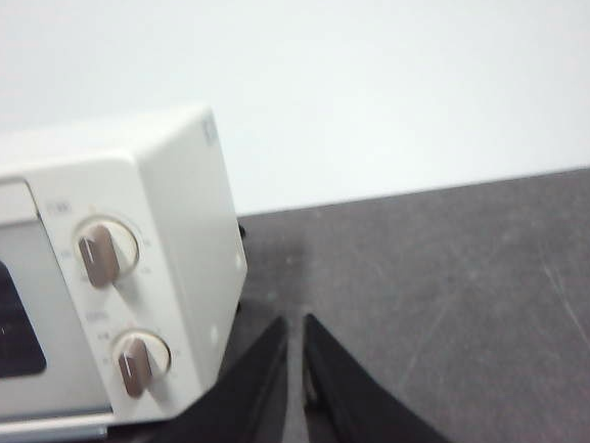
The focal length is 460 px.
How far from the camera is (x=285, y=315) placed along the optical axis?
1.486ft

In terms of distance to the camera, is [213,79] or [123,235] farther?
[213,79]

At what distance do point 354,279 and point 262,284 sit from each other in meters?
0.10

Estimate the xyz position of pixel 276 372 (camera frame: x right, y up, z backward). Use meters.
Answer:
(-0.004, -0.030, -0.092)

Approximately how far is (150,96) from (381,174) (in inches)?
14.48

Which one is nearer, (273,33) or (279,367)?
(279,367)

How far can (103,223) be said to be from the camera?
258mm

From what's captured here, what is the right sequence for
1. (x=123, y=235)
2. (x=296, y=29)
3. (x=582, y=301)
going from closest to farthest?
(x=123, y=235), (x=582, y=301), (x=296, y=29)

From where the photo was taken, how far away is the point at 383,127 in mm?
692

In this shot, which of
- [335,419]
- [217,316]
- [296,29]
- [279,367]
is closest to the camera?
[335,419]

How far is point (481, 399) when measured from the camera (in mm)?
318

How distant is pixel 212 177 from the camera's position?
0.39m

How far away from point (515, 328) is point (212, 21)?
21.09 inches

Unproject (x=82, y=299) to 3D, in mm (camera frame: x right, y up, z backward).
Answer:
(-128, -47, -278)

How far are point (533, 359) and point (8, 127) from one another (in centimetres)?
74.7

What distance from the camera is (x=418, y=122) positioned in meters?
0.69

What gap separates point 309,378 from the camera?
0.10 metres

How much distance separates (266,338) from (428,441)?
0.151 ft

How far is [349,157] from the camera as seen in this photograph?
2.331 feet

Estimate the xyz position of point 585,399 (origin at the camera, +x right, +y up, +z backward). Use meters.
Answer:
(0.190, -0.116, -0.304)

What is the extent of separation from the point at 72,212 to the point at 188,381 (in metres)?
0.13

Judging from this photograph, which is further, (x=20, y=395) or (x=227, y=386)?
(x=20, y=395)

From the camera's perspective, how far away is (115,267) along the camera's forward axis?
0.859 ft
